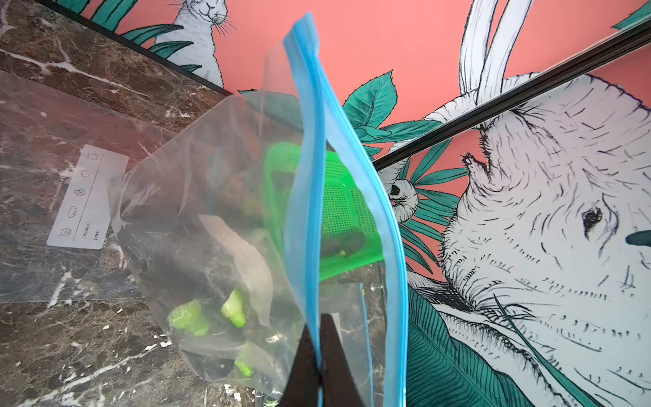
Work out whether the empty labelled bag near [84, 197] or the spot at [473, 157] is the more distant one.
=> The spot at [473, 157].
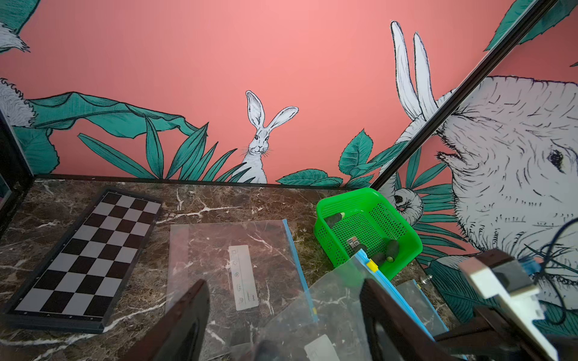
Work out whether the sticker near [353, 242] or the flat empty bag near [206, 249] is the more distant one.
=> The sticker.
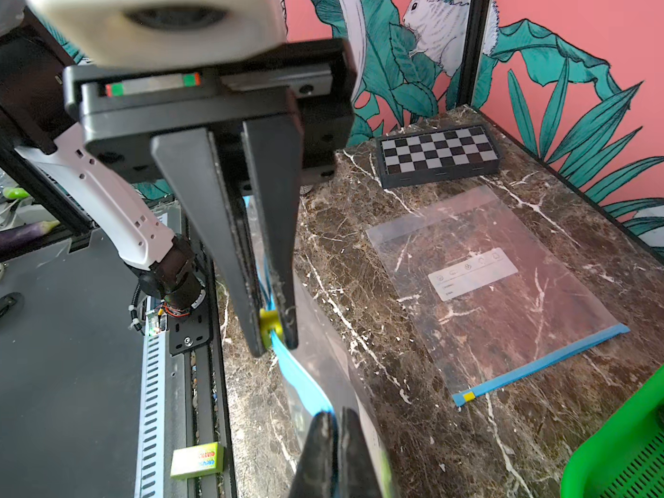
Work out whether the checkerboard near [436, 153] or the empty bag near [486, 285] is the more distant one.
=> The checkerboard.
